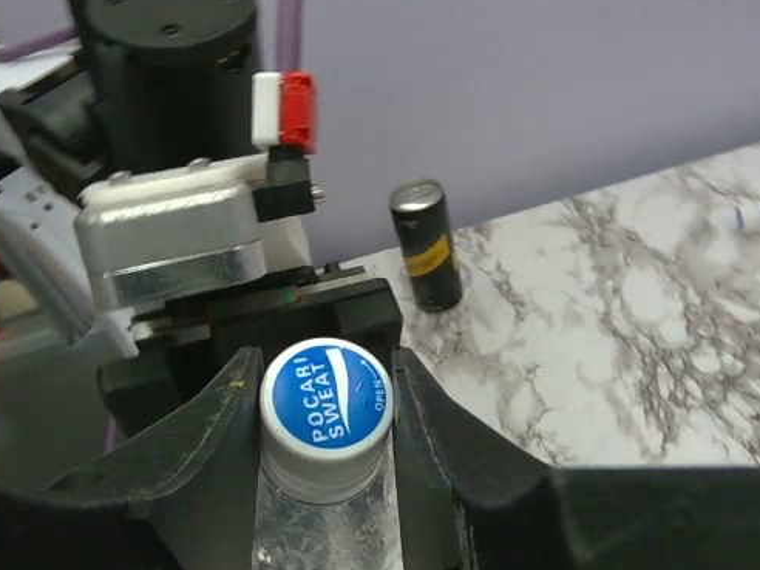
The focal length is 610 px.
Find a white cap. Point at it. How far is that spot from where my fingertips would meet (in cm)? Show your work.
Where the fingertips would meet: pixel (329, 361), depth ≈ 14.9 cm
White cap: pixel (328, 410), depth ≈ 11.2 cm
Forward = object depth − fingertip depth = 11.2 − 14.9 = -3.7 cm
Right of the fingertips ≈ 0.1 cm
Down from the fingertips ≈ 0.4 cm
Straight-line distance = √(forward² + right² + down²) = √((-3.7)² + 0.1² + 0.4²) = 3.7 cm
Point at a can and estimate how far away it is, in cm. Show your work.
Pixel: (420, 217)
Edges: (402, 251), (452, 241)
Apparent size = √((452 − 402)² + (251 − 241)²) = 51 px
Physical size ≈ 5.1 cm
Distance = focal length × physical size / apparent size = 610 × 5.1 / 51 = 61.0 cm
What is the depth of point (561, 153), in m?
0.760
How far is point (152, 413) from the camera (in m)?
0.187
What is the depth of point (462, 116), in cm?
71.6
